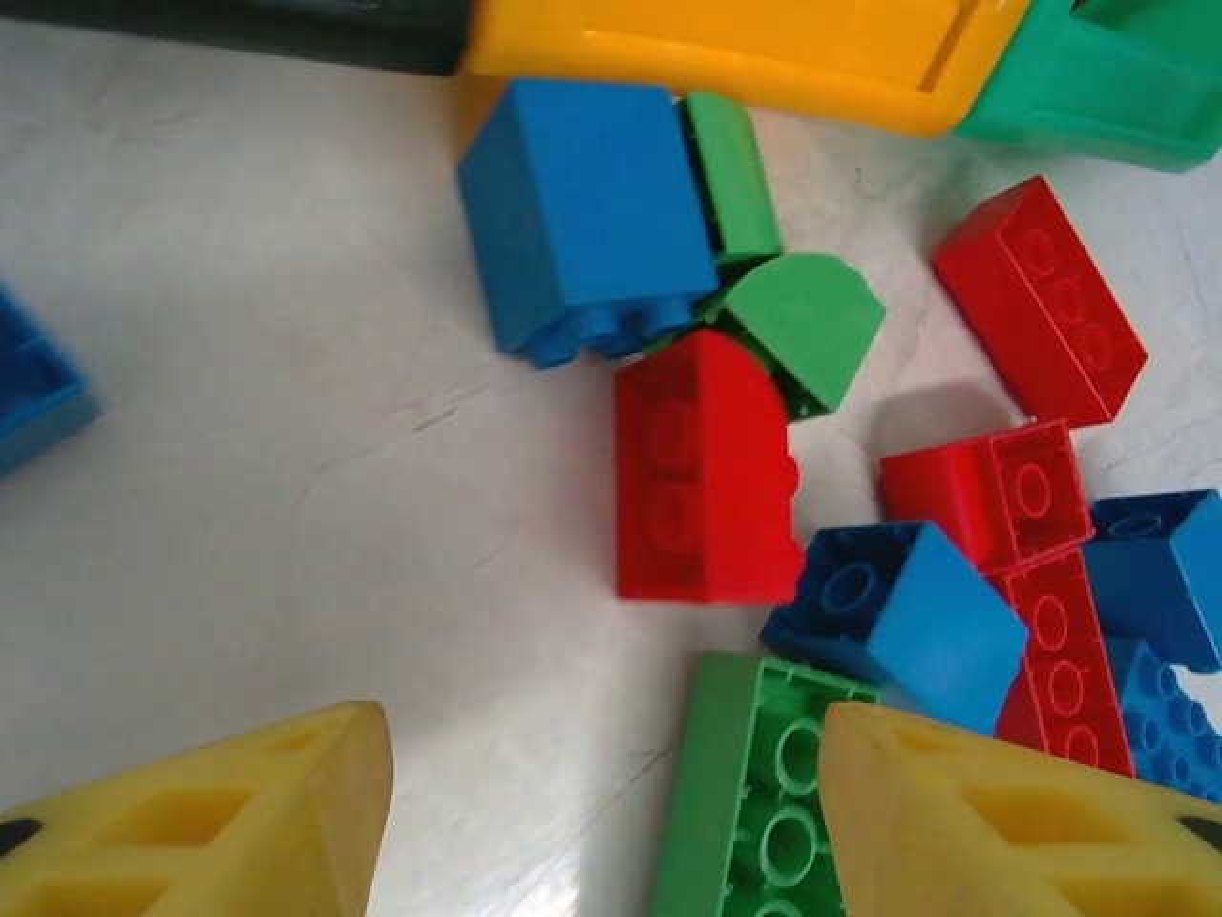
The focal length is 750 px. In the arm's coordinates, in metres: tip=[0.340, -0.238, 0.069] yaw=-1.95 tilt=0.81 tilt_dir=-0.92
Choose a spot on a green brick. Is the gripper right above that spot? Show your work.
Green brick: at (755, 824)
Going straight down, the gripper lands at: (475, 708)
Gap right in the image ≈ 0.046 m
Gap up in the image ≈ -0.021 m
Image right, in the arm's axes = (cos(yaw), sin(yaw)) = (cos(-1.95), sin(-1.95)) = (-0.370, -0.929)
Image up, in the arm's axes = (-sin(yaw), cos(yaw)) = (0.929, -0.370)
Move = gap right * image right + gap up * image up = 0.046 * (-0.370, -0.929) + (-0.021) * (0.929, -0.370) = (-0.037, -0.035) m
Goal = tip + move = (0.340, -0.238) + (-0.037, -0.035) = (0.303, -0.273) m
Distance to move = sqrt((-0.037)^2 + (-0.035)^2) = 0.051 m
Lined up (within 0.02 m)? 0.051 >= 0.02, so no
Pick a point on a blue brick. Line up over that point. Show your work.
Blue brick: at (898, 612)
Going straight down, the gripper lands at: (475, 708)
Gap right in the image ≈ 0.073 m
Gap up in the image ≈ 0.016 m
Image right, in the arm's axes = (cos(yaw), sin(yaw)) = (cos(-1.95), sin(-1.95)) = (-0.370, -0.929)
Image up, in the arm's axes = (-sin(yaw), cos(yaw)) = (0.929, -0.370)
Move = gap right * image right + gap up * image up = 0.073 * (-0.370, -0.929) + 0.016 * (0.929, -0.370) = (-0.012, -0.074) m
Goal = tip + move = (0.340, -0.238) + (-0.012, -0.074) = (0.328, -0.312) m
Distance to move = sqrt((-0.012)^2 + (-0.074)^2) = 0.075 m
Lined up to begin with (within 0.02 m)? 0.075 >= 0.02, so no
